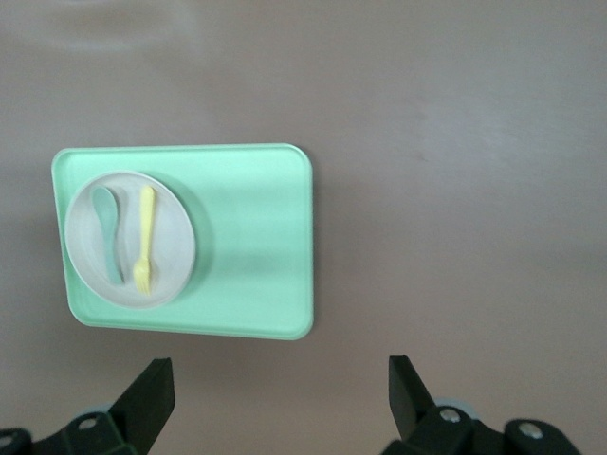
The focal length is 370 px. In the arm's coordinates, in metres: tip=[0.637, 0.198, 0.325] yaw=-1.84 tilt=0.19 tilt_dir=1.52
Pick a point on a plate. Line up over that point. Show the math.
Plate: at (174, 242)
Going straight down, the gripper lands at: (342, 235)
Gap right in the image ≈ -0.236 m
Gap up in the image ≈ -0.012 m
Image right, in the arm's axes = (cos(yaw), sin(yaw)) = (cos(-1.84), sin(-1.84)) = (-0.266, -0.964)
Image up, in the arm's axes = (-sin(yaw), cos(yaw)) = (0.964, -0.266)
Move = gap right × image right + gap up × image up = -0.236 × (-0.266, -0.964) + (-0.012) × (0.964, -0.266) = (0.051, 0.231) m
Target = tip + move = (0.637, 0.198) + (0.051, 0.231) = (0.688, 0.429) m
Length of the move = √(0.051² + 0.231²) = 0.237 m
Lined up before the move (within 0.02 m)? 0.237 ≥ 0.02, so no
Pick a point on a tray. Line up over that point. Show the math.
Tray: at (245, 194)
Going straight down, the gripper lands at: (342, 235)
Gap right in the image ≈ -0.130 m
Gap up in the image ≈ 0.054 m
Image right, in the arm's axes = (cos(yaw), sin(yaw)) = (cos(-1.84), sin(-1.84)) = (-0.266, -0.964)
Image up, in the arm's axes = (-sin(yaw), cos(yaw)) = (0.964, -0.266)
Move = gap right × image right + gap up × image up = -0.130 × (-0.266, -0.964) + 0.054 × (0.964, -0.266) = (0.087, 0.111) m
Target = tip + move = (0.637, 0.198) + (0.087, 0.111) = (0.724, 0.309) m
Length of the move = √(0.087² + 0.111²) = 0.141 m
Lined up before the move (within 0.02 m)? 0.141 ≥ 0.02, so no
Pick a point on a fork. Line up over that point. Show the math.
Fork: at (142, 270)
Going straight down, the gripper lands at: (342, 235)
Gap right in the image ≈ -0.280 m
Gap up in the image ≈ -0.052 m
Image right, in the arm's axes = (cos(yaw), sin(yaw)) = (cos(-1.84), sin(-1.84)) = (-0.266, -0.964)
Image up, in the arm's axes = (-sin(yaw), cos(yaw)) = (0.964, -0.266)
Move = gap right × image right + gap up × image up = -0.280 × (-0.266, -0.964) + (-0.052) × (0.964, -0.266) = (0.024, 0.284) m
Target = tip + move = (0.637, 0.198) + (0.024, 0.284) = (0.661, 0.482) m
Length of the move = √(0.024² + 0.284²) = 0.285 m
Lined up before the move (within 0.02 m)? 0.285 ≥ 0.02, so no
